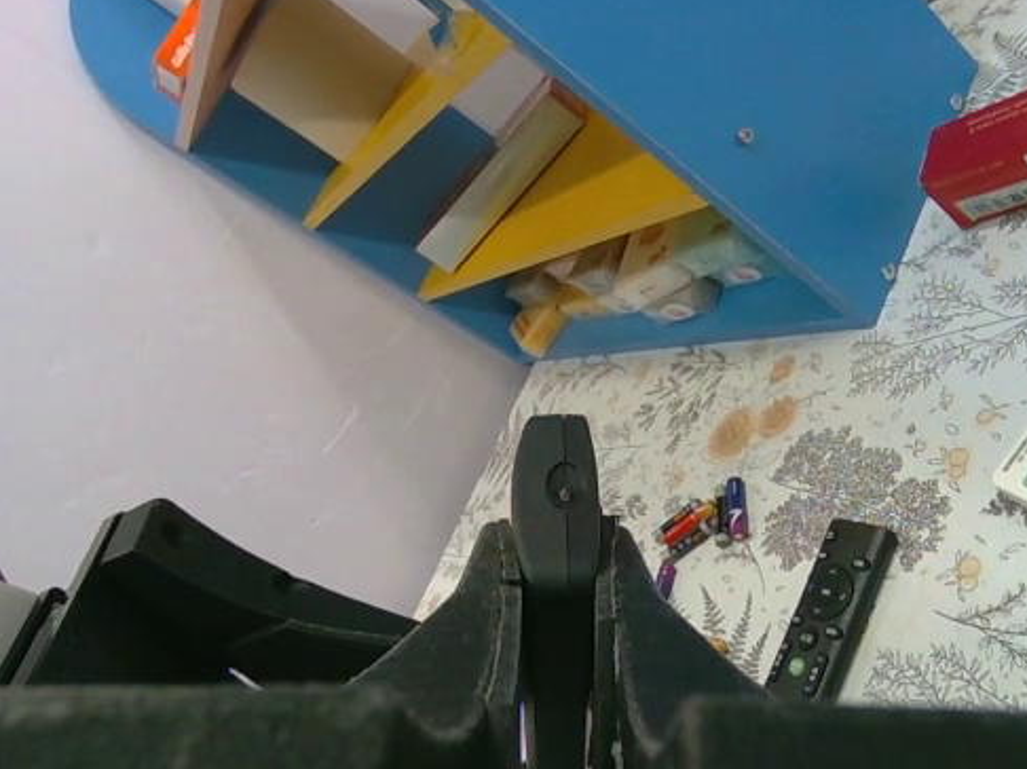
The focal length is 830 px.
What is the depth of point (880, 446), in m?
0.451
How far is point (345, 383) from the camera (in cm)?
84.6
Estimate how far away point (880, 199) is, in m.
0.498
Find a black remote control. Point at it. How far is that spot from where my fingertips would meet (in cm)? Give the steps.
Where the fingertips would meet: pixel (565, 547), depth ≈ 14.9 cm
Black remote control: pixel (856, 552), depth ≈ 41.1 cm
Forward = object depth − fingertip depth = 41.1 − 14.9 = 26.2 cm
Right of the fingertips ≈ 14.2 cm
Down from the fingertips ≈ 3.7 cm
Distance = √(forward² + right² + down²) = √(26.2² + 14.2² + 3.7²) = 30.0 cm
